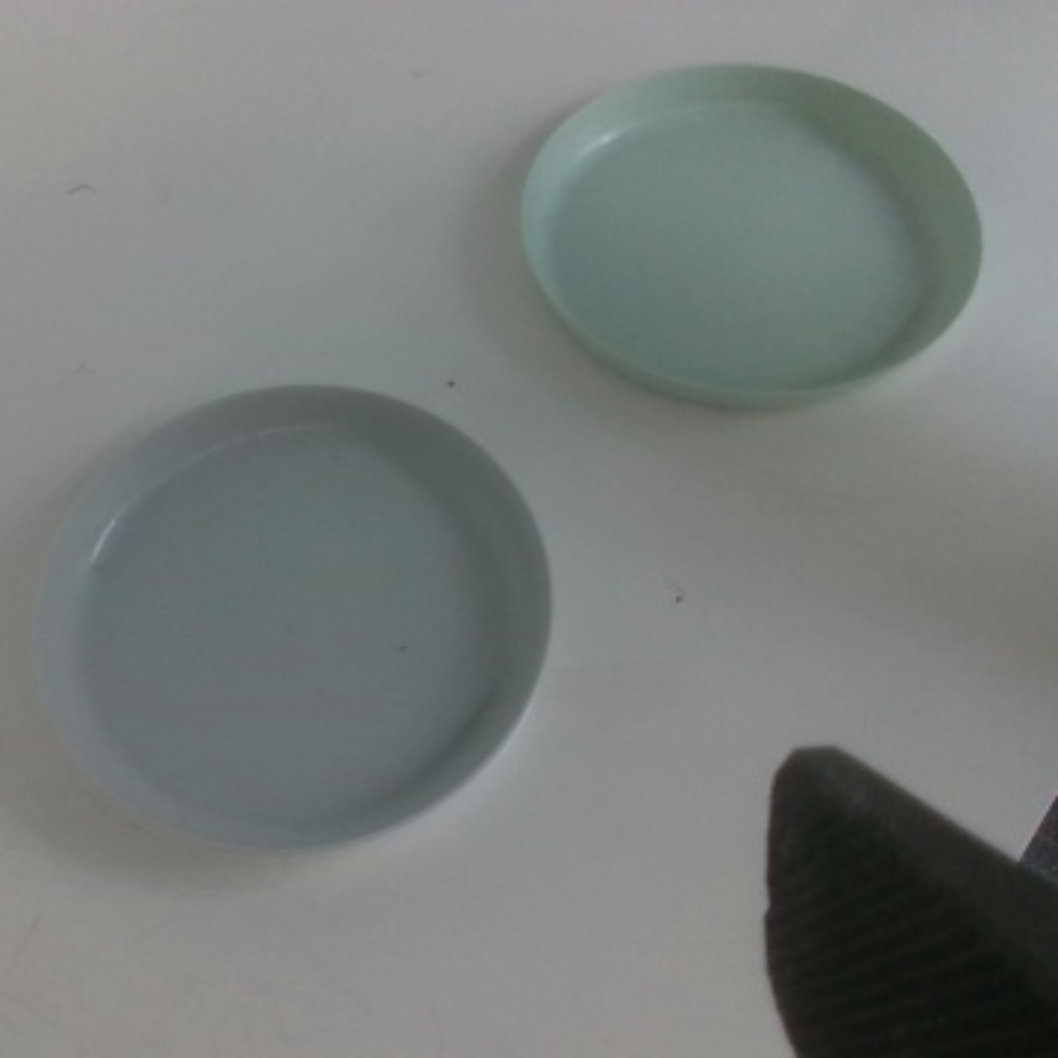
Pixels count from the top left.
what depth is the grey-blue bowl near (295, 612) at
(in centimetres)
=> The grey-blue bowl near (295, 612) sits about 49.9 centimetres away.
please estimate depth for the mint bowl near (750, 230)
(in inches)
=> It's roughly 23.3 inches from the lens.
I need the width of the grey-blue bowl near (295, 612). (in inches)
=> About 7.3 inches across.
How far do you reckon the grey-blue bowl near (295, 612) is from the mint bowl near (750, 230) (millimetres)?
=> The distance is about 273 millimetres.
